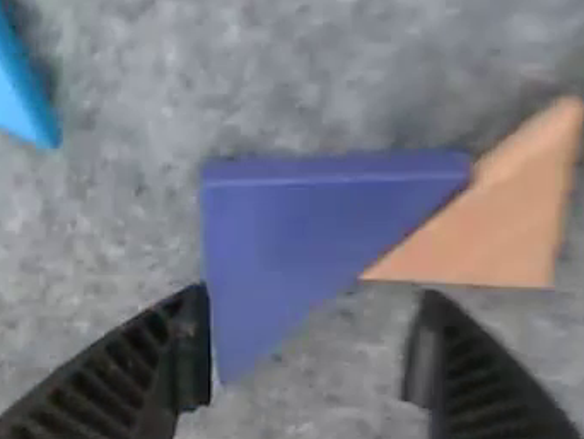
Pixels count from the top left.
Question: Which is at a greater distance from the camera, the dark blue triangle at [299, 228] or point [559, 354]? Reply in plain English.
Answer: Point [559, 354] is further away.

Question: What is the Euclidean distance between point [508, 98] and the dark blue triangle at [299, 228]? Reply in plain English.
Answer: ~4.3 centimetres

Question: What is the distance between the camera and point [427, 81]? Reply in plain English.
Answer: I'd say 13.7 centimetres.

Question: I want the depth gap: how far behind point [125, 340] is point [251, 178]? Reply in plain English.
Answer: by 2.4 centimetres

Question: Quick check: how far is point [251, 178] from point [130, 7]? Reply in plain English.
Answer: roughly 3.6 centimetres

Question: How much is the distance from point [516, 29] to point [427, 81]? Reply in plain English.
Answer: About 1.7 centimetres apart.

